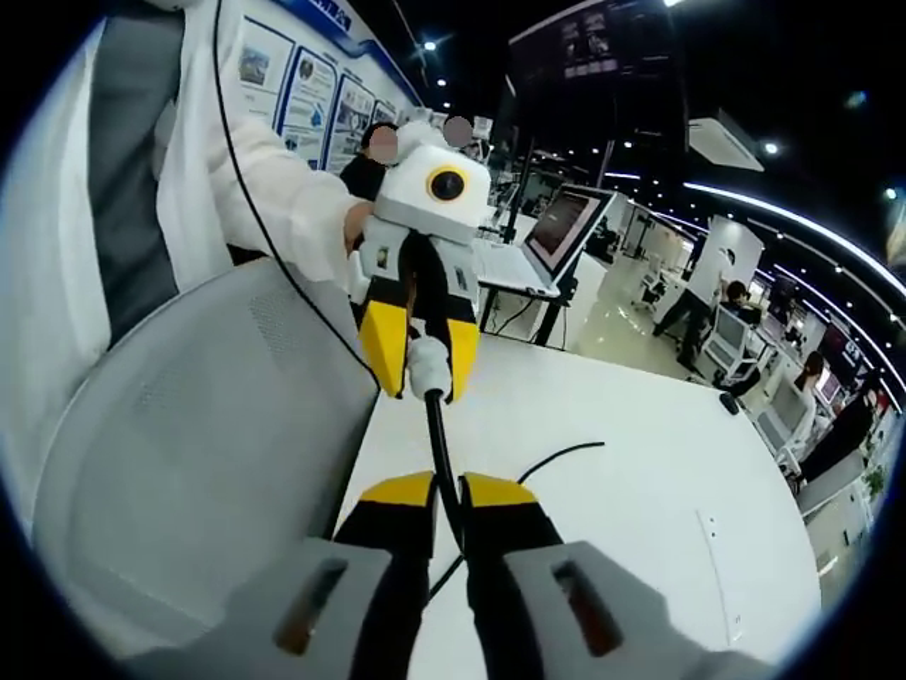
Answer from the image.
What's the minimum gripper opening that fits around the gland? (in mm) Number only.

19

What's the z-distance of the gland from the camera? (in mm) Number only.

133

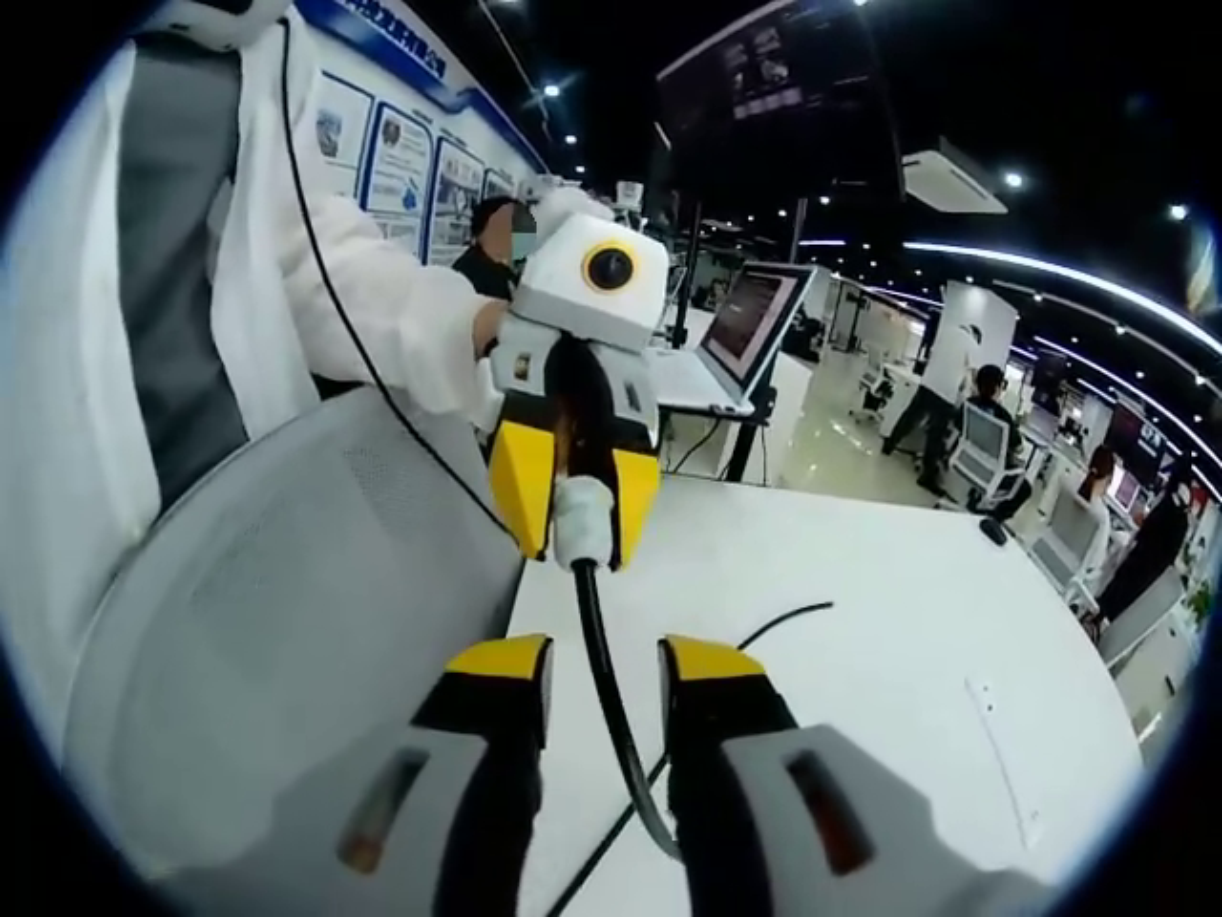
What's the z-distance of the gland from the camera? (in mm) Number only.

136

